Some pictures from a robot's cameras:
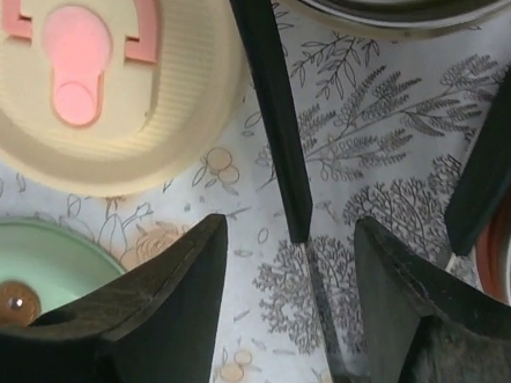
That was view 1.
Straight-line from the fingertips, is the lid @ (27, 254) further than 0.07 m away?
Yes.

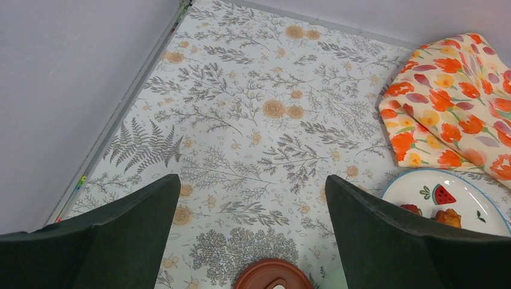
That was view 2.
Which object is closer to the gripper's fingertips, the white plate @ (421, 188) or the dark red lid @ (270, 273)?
dark red lid

